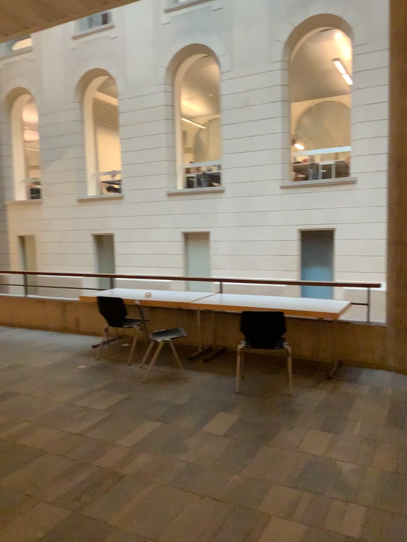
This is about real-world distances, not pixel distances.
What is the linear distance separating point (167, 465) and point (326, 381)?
7.12 feet

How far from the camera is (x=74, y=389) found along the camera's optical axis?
4492 mm

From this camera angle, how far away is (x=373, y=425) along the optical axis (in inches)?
141

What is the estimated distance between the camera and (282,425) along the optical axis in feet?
11.8

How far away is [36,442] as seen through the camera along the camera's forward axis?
11.1ft

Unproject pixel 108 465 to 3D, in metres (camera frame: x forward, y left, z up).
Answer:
(3.03, 0.65, -1.32)

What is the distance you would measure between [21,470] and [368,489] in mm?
2230

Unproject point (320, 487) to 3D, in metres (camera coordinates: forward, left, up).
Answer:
(2.74, -0.70, -1.32)

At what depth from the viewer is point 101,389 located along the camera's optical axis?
4488 mm

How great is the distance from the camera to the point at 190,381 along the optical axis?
472 centimetres

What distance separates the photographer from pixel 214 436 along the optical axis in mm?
3443

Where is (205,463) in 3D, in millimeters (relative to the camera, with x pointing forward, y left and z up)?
(3039, -9, -1313)

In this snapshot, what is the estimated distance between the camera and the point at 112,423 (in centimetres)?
369

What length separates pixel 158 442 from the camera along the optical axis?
336 centimetres
